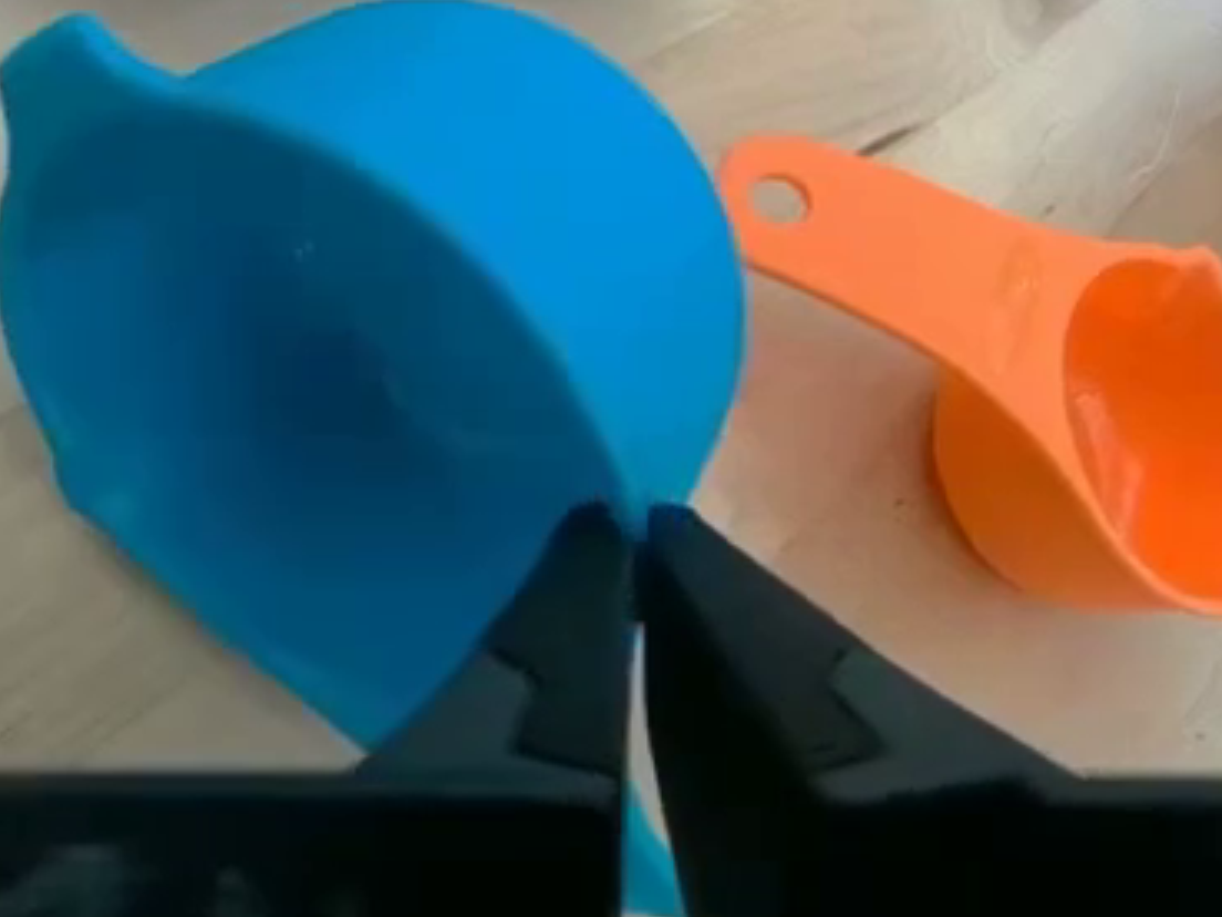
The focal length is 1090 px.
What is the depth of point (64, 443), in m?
0.146
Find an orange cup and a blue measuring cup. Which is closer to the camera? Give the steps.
Orange cup: pixel (1137, 490), depth ≈ 23.3 cm
Blue measuring cup: pixel (370, 280), depth ≈ 14.5 cm
Comparison: 14.5 < 23.3
Answer: blue measuring cup
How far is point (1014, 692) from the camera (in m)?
0.223
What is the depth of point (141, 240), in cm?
13.6
